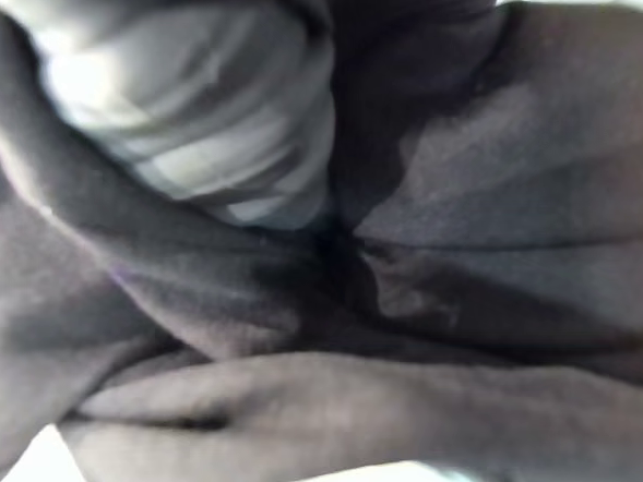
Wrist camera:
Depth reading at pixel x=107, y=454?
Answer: ~6.8cm
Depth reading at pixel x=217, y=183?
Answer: ~6.3cm
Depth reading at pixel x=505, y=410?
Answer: ~6.1cm
